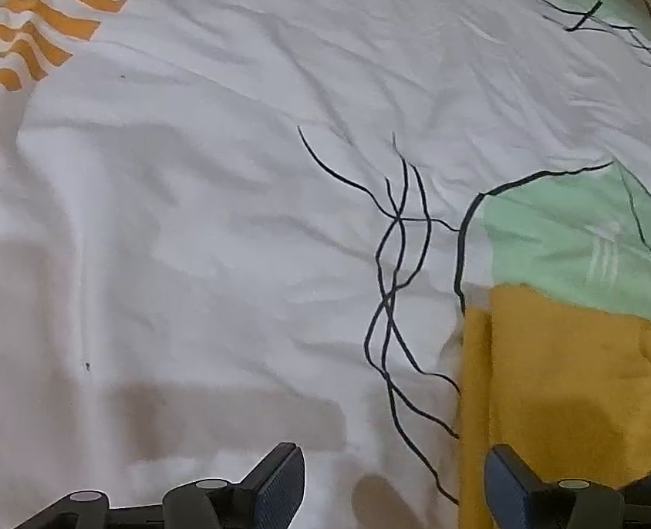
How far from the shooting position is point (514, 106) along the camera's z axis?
388 millimetres

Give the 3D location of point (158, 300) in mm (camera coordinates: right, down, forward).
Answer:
(-67, 13, 222)

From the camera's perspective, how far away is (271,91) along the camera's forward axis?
0.32 m

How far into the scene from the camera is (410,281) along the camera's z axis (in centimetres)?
26.7

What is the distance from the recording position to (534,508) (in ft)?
0.34

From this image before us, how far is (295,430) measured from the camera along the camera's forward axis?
0.20m

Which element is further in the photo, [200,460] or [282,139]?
[282,139]

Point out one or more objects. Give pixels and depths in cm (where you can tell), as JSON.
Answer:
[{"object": "orange dashed band", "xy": [18, 52]}, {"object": "white bedsheet", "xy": [187, 183], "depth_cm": 26.3}, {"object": "mustard knit garment", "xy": [604, 399], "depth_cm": 23.2}]

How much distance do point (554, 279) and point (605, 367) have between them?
65mm

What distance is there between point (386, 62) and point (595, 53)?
0.26m

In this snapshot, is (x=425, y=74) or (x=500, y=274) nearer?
(x=500, y=274)

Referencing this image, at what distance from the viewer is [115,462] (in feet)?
0.59

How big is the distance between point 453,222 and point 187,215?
14.0 cm

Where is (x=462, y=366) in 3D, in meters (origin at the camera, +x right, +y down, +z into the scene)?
(0.059, 0.044, 0.242)

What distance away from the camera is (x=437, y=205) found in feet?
1.01

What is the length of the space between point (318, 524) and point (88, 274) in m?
0.13

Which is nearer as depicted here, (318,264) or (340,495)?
(340,495)

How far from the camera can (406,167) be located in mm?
321
